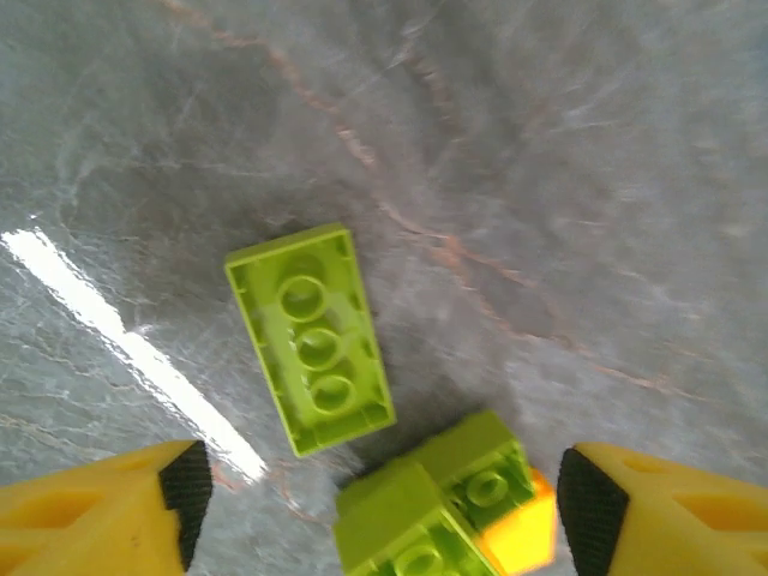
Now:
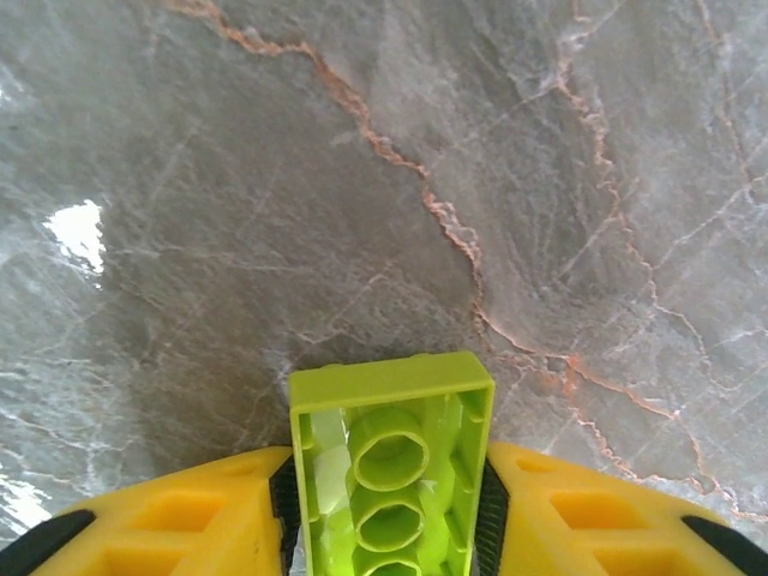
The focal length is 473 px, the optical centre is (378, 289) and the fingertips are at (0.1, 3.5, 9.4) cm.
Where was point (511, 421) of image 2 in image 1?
[414, 286]
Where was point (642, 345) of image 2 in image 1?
[495, 229]
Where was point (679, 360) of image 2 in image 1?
[524, 241]
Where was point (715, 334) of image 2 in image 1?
[544, 221]
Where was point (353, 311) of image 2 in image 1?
[301, 203]
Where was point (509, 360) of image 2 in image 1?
[406, 239]
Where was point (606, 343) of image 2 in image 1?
[470, 227]
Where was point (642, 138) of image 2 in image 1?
[463, 88]
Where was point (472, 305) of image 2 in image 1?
[375, 199]
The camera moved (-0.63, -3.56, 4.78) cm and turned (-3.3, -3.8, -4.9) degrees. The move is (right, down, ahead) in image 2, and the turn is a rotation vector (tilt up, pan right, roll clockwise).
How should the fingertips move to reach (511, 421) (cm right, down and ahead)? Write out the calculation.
Same point in image 1: (414, 286)
Lens distortion: small
Without the rotation = (414, 286) rotated by (3.3, 3.8, 4.9) degrees = (447, 263)
Shift in y = 263 - 421 = -158 px
Pixels from centre = 263 - 289 = -26 px
Depth = (focal length * move down - pixels from centre * move ahead) / shift = (473 * (-3.56) - (-26) * 4.78) / (-158) = (-1683.88 - (-124.28)) / (-158) = -1559.6 / (-158) = 9.9 cm
Right of the camera = (x - centre x) * depth / focal length = (511 - 378) * 9.9 / 473 = 2.8 cm
Down from the camera = (y - centre y) * depth / focal length = (421 - 289) * 9.9 / 473 = 2.8 cm
From the fingertips = (right, down, depth) - fingertips = (2.8, 2.8, 9.9) - (0.1, 3.5, 9.4) = (2.7, -0.7, 0.5) cm
Between the fingers? maybe
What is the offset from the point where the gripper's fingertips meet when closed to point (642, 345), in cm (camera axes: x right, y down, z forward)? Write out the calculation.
Same point in image 1: (495, 229)
Lens distortion: small
Without the rotation = (495, 229) rotated by (3.3, 3.8, 4.9) degrees = (536, 212)
Shift in y = 212 - 345 = -133 px
Pixels from centre = 212 - 289 = -77 px
Depth = (focal length * move down - pixels from centre * move ahead) / shift = (473 * (-3.56) - (-77) * 4.78) / (-133) = (-1683.88 - (-368.06)) / (-133) = -1315.82 / (-133) = 9.9 cm
Right of the camera = (x - centre x) * depth / focal length = (642 - 378) * 9.9 / 473 = 5.5 cm
Down from the camera = (y - centre y) * depth / focal length = (345 - 289) * 9.9 / 473 = 1.2 cm
From the fingertips = (right, down, depth) - fingertips = (5.5, 1.2, 9.9) - (0.1, 3.5, 9.4) = (5.4, -2.3, 0.5) cm
Between the fingers? no
